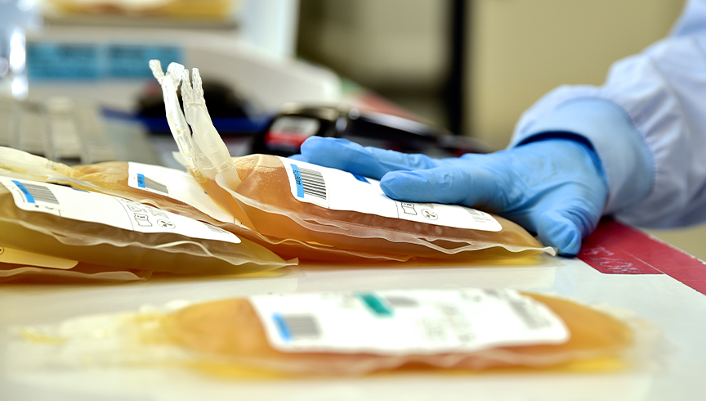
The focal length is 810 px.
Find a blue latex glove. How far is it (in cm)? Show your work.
Location: (489, 183)
Edges: (297, 156), (604, 200)
Size in pixels = sqrt((604 - 297)^2 + (200 - 156)^2) = 310 px
True size ≈ 15.4 cm
Distance from the camera = focal length * true size / size in pixels = 810 * 15.4 / 310 = 40.2 cm
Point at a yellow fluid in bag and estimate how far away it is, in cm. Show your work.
Location: (252, 343)
Edges: (164, 340), (628, 346)
Size in pixels = sqrt((628 - 164)^2 + (346 - 340)^2) = 464 px
True size ≈ 15.0 cm
Distance from the camera = focal length * true size / size in pixels = 810 * 15.0 / 464 = 26.2 cm
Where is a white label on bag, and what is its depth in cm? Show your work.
Location: (405, 321)
Edges: (261, 321), (562, 321)
Size in pixels = 562 - 261 = 301 px
True size ≈ 9.8 cm
Distance from the camera = focal length * true size / size in pixels = 810 * 9.8 / 301 = 26.4 cm
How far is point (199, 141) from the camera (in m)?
0.342
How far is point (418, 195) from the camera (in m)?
0.359
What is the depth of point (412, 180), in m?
0.354
